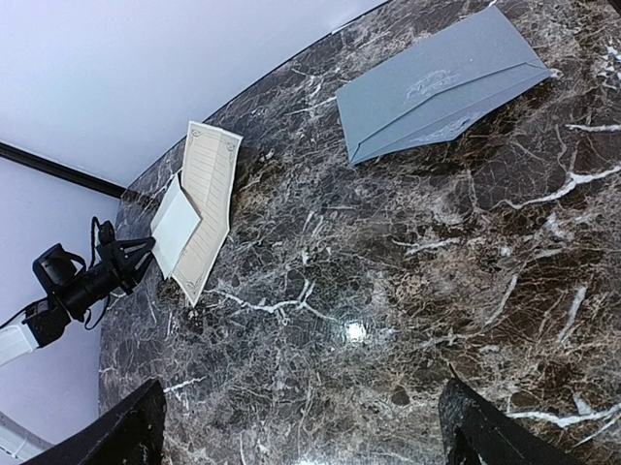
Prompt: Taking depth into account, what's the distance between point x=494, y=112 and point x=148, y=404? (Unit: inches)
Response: 12.2 inches.

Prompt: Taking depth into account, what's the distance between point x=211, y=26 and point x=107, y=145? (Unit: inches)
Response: 17.9 inches.

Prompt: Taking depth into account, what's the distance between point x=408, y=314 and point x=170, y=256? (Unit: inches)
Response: 16.9 inches.

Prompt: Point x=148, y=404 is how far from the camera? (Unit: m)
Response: 0.082 metres.

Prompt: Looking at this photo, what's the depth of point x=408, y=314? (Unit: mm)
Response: 255 millimetres.

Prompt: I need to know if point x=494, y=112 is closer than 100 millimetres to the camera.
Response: Nope.

